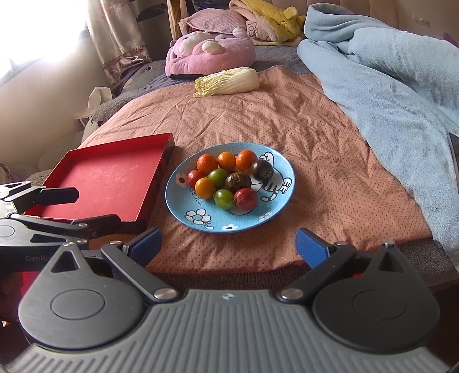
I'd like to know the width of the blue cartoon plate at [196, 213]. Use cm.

19.8 centimetres

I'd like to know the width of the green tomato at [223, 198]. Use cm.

2.8 centimetres

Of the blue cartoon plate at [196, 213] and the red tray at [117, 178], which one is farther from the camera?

the red tray

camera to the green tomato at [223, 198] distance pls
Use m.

0.304 metres

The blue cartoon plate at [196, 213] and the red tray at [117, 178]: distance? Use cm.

21.3 centimetres

